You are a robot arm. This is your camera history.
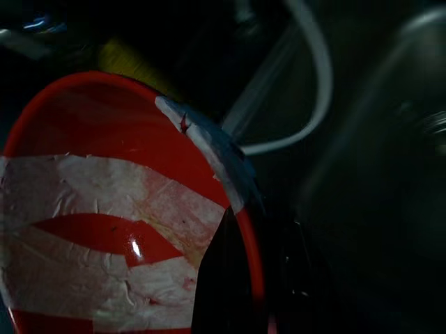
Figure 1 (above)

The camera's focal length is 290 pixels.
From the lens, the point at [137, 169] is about 14 cm away.
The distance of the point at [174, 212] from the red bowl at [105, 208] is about 4 cm.
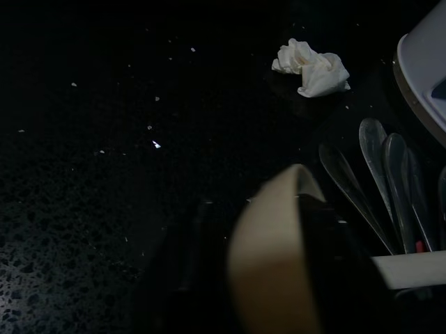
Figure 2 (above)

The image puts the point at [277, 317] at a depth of 7 cm.
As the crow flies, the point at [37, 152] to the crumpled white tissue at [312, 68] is 21 cm.
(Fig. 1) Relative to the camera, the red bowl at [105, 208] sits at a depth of 15 cm.
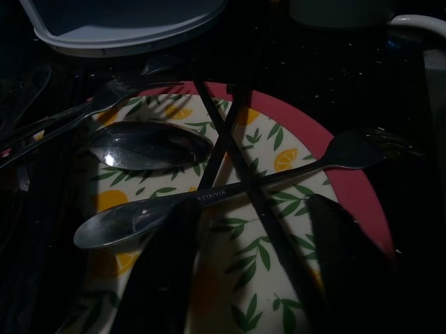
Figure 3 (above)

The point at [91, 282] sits 11 cm from the camera.
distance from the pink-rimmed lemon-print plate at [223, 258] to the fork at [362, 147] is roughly 9 cm
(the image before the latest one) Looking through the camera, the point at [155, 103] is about 19 cm away.
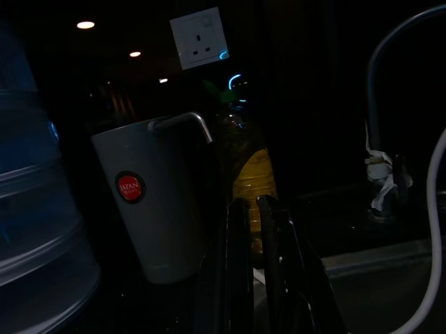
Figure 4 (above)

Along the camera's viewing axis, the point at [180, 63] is 47 cm out.
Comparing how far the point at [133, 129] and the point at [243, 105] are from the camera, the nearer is the point at [133, 129].
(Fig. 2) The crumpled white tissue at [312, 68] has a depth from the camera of 24 cm.
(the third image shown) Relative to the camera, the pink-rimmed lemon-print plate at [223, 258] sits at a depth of 11 cm.
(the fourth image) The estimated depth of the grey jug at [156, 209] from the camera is 40 cm.
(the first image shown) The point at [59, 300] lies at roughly 14 cm from the camera.
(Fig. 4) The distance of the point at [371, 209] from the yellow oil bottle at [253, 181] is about 21 cm.
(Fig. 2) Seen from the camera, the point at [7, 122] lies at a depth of 15 cm.
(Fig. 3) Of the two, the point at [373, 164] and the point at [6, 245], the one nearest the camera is the point at [6, 245].
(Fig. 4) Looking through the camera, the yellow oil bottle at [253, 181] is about 45 cm away.
